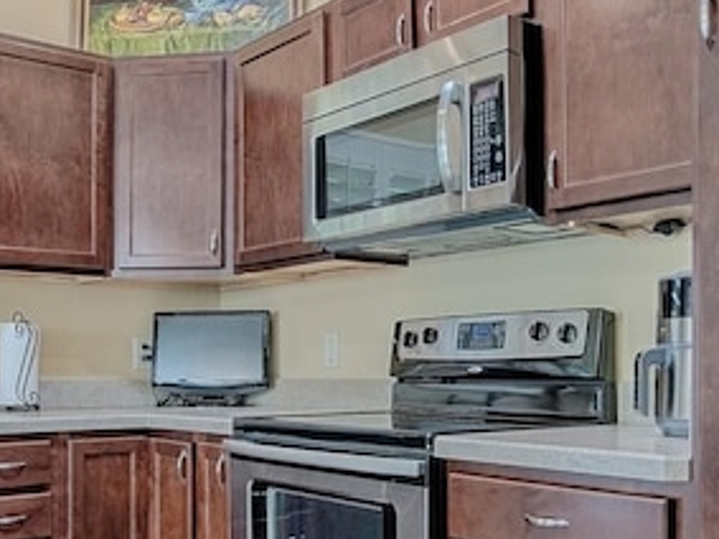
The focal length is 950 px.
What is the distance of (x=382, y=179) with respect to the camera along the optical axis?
251 cm

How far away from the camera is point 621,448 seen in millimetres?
1644

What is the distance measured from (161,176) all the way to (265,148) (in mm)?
427

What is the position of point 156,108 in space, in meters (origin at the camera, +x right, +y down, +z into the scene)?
(-0.68, -0.53, 3.26)

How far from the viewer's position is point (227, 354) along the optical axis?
3.43 metres

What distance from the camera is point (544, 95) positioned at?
2189 mm

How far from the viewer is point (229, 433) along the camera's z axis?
8.53 ft

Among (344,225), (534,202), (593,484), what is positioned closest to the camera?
(593,484)

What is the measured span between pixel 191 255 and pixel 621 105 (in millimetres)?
1618

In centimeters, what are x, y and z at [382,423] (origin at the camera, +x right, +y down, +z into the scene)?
(5, 36, 222)

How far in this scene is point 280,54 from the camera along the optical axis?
300cm

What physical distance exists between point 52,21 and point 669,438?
2698 mm

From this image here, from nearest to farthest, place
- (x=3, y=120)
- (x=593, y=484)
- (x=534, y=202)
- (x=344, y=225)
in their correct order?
1. (x=593, y=484)
2. (x=534, y=202)
3. (x=344, y=225)
4. (x=3, y=120)

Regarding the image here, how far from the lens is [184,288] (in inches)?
146

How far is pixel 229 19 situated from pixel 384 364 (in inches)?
54.4

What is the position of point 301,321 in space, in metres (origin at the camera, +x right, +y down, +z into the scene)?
(-0.21, 0.19, 3.35)

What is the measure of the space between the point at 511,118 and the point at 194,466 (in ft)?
4.40

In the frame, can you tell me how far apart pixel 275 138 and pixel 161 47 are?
0.78 metres

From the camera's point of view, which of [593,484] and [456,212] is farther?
[456,212]

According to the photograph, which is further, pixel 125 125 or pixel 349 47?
pixel 125 125

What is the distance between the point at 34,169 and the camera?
310 centimetres

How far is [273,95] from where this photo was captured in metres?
3.02

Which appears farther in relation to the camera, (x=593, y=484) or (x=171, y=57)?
(x=171, y=57)
